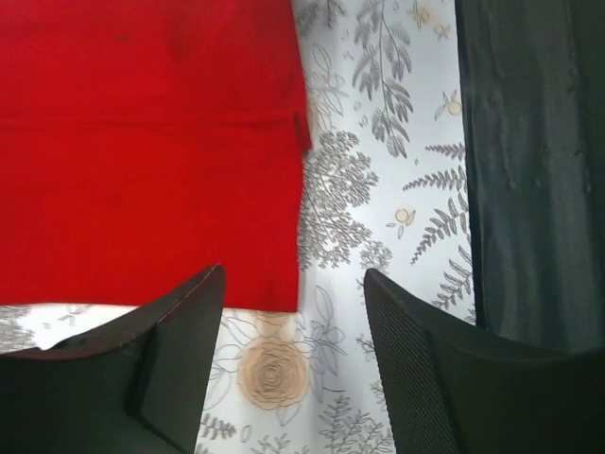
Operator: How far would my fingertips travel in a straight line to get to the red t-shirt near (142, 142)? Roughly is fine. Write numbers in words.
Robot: Fourteen centimetres.
